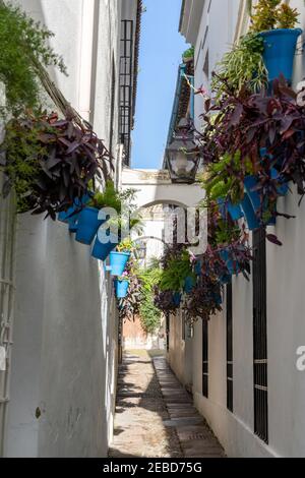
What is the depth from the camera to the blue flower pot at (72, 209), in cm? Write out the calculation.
Opposite edges: (87, 193), (60, 221)
Actual size parallel to the image plane ≈ 26.0 cm
Size in the image = √((87 − 60)² + (221 − 193)²) = 39 px
Focal length ≈ 640 px
Distance from the camera = focal length × actual size ÷ size in the image = 640 × 26.0 ÷ 39 = 426.7 cm
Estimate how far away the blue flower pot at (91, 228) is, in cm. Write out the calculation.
Opposite edges: (89, 207), (89, 245)
Actual size parallel to the image plane ≈ 28.6 cm
Size in the image = 245 − 207 = 38 px
Distance from the camera = focal length × actual size ÷ size in the image = 640 × 28.6 ÷ 38 = 481.7 cm
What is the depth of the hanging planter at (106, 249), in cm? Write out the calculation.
Opposite edges: (94, 240), (114, 248)
Actual size parallel to the image plane ≈ 18.5 cm
Size in the image = √((114 − 94)² + (248 − 240)²) = 22 px
Distance from the camera = focal length × actual size ÷ size in the image = 640 × 18.5 ÷ 22 = 538.2 cm
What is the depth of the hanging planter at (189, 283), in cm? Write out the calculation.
Opposite edges: (191, 276), (187, 294)
Actual size parallel to the image plane ≈ 29.3 cm
Size in the image = √((191 − 187)² + (294 − 276)²) = 18 px
Distance from the camera = focal length × actual size ÷ size in the image = 640 × 29.3 ÷ 18 = 1041.8 cm
